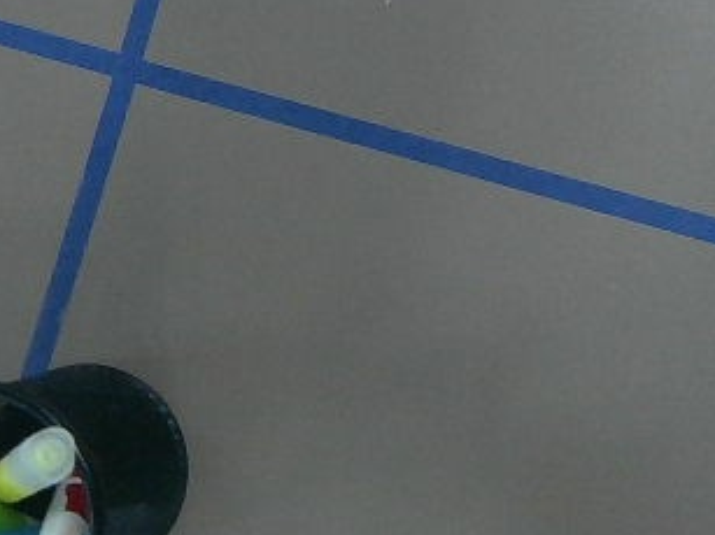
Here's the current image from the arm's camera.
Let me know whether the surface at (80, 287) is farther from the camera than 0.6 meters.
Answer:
No
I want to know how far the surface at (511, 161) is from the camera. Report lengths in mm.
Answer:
Looking through the camera, the surface at (511, 161) is about 422 millimeters away.
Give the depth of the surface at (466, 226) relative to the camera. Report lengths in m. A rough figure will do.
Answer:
Along the camera's viewing axis, the surface at (466, 226) is 0.42 meters out.
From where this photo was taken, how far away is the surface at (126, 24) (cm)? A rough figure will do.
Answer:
Seen from the camera, the surface at (126, 24) lies at a depth of 45 centimeters.
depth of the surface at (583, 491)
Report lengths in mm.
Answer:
Seen from the camera, the surface at (583, 491) lies at a depth of 417 millimeters.
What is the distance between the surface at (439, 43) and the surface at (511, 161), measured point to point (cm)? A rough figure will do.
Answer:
The straight-line distance between the surface at (439, 43) and the surface at (511, 161) is 6 centimeters.
